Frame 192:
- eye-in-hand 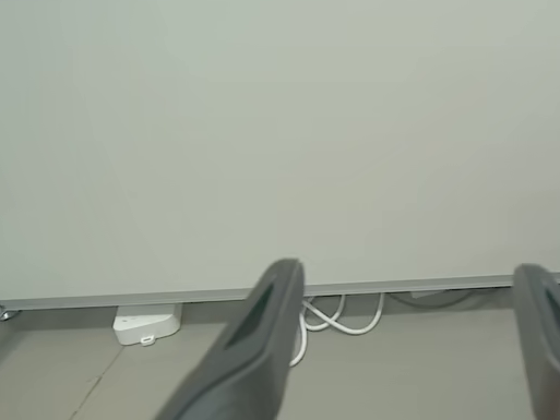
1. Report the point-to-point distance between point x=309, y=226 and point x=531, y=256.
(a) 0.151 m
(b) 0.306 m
b
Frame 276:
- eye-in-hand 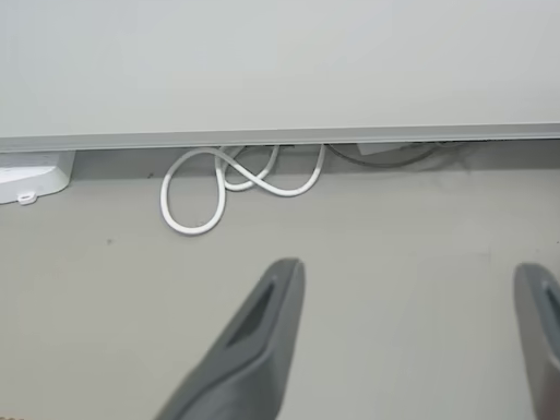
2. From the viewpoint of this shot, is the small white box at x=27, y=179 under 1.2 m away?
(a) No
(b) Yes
b
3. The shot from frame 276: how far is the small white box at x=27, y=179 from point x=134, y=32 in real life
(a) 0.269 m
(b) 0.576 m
a
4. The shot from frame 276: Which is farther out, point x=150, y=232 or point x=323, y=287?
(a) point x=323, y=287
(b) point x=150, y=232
b
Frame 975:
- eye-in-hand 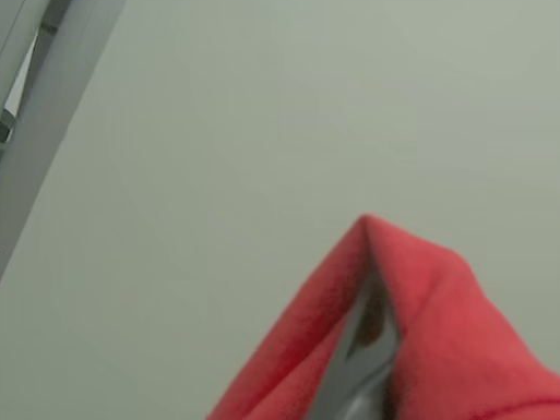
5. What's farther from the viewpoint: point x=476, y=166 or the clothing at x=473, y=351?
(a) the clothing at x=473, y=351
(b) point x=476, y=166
b
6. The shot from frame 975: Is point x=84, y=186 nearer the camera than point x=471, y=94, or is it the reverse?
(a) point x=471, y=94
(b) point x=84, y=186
b
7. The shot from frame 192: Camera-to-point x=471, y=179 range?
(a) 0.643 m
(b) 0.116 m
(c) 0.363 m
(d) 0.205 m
a
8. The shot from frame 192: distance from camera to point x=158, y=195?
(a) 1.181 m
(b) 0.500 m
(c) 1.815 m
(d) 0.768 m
d
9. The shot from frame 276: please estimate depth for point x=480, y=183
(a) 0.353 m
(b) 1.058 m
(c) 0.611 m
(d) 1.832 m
c
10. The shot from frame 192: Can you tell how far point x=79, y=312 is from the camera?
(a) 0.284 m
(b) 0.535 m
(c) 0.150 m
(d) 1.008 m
d
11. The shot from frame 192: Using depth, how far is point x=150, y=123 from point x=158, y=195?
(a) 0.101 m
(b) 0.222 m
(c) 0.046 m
a
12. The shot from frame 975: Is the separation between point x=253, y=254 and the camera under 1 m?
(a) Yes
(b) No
a
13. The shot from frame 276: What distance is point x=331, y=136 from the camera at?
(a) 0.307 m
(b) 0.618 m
b
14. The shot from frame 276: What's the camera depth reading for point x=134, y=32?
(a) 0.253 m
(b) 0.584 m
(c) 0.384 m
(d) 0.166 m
b
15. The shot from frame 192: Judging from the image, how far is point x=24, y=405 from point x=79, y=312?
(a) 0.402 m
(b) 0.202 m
b
